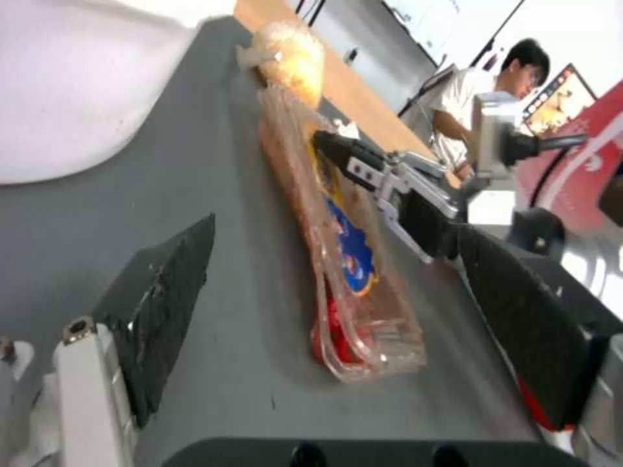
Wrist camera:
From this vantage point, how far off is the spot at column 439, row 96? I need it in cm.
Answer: 204.2 cm
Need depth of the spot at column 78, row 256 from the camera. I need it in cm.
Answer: 14.6 cm
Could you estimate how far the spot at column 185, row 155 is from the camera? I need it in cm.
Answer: 22.0 cm
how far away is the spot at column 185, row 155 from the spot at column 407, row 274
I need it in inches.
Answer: 9.4 in
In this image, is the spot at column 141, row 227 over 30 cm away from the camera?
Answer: No
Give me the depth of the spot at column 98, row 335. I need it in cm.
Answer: 7.5 cm
